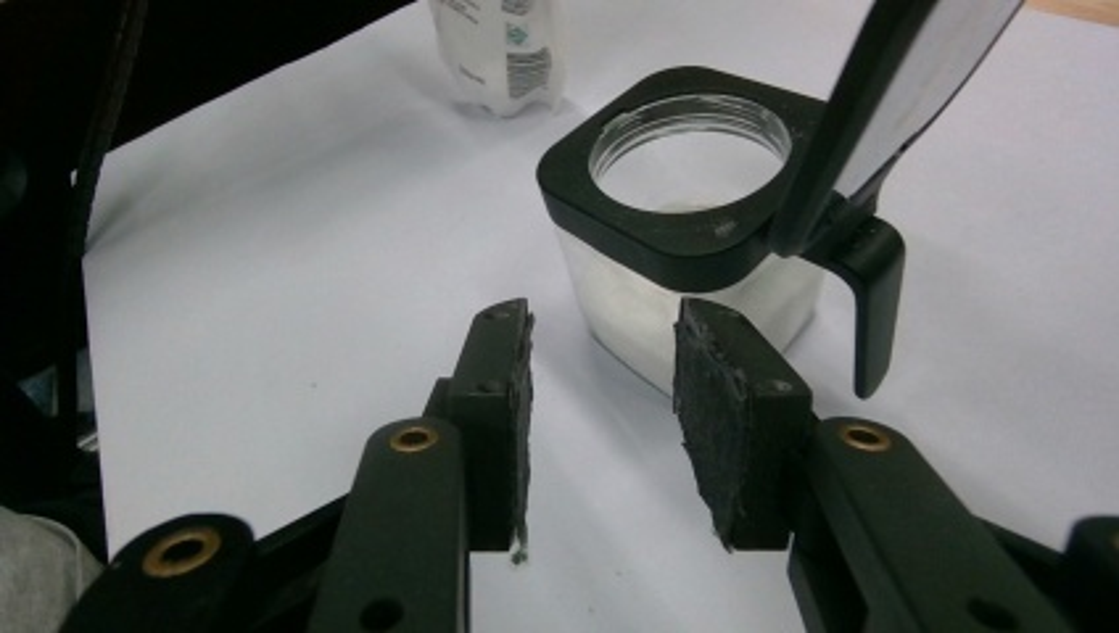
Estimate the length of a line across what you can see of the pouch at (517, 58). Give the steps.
True span ~ 6.5 cm
Edges: (444, 58), (560, 58)
Span in the image = 560 - 444 = 116 px
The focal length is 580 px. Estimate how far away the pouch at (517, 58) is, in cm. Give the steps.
Depth = focal length * true span / span in the image = 580 * 6.5 / 116 = 32.5 cm
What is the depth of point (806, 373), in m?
0.20
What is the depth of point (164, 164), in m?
0.42
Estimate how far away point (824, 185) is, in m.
0.09
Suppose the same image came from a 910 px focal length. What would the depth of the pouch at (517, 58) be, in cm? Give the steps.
Depth = focal length * true span / span in the image = 910 * 6.5 / 116 = 51.0 cm
